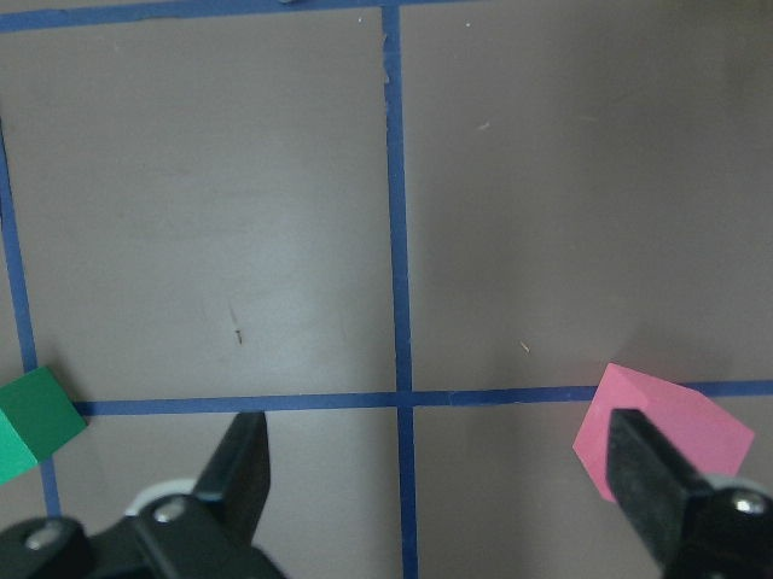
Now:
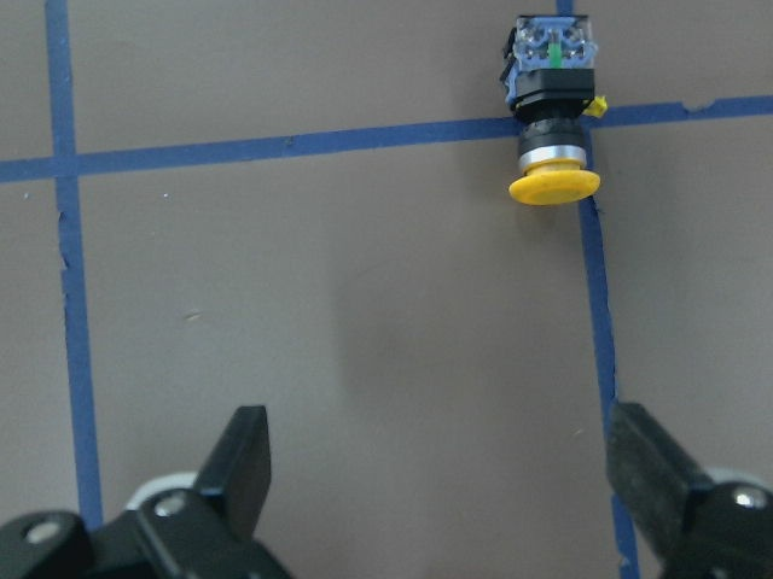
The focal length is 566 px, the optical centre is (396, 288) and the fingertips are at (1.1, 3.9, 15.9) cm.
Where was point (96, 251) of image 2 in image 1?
[411, 69]
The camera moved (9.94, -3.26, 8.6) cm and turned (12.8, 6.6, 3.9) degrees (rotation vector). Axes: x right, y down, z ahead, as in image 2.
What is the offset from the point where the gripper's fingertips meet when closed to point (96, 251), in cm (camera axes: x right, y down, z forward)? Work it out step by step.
In image 1: (411, 69)
Lens distortion: small
Corrected for the turn = (411, 69) rotated by (-12.8, -6.6, -3.9) degrees = (336, 206)
Shift in x = 336 - 96 = 240 px
Pixels from centre = 336 - 396 = -60 px
Depth = (focal length * move right - pixels from centre * move ahead) / shift = (566 * 9.94 - (-60) * 8.6) / 240 = (5626.04 - (-516)) / 240 = 6142.04 / 240 = 25.6 cm
Right of the camera = (x - centre x) * depth / focal length = (96 - 396) * 25.6 / 566 = -13.6 cm
Down from the camera = (y - centre y) * depth / focal length = (251 - 288) * 25.6 / 566 = -1.7 cm
Offset = (right, down, depth) - fingertips = (-13.6, -1.7, 25.6) - (1.1, 3.9, 15.9) = (-14.7, -5.6, 9.7) cm
Is that point where the fingertips would close? no
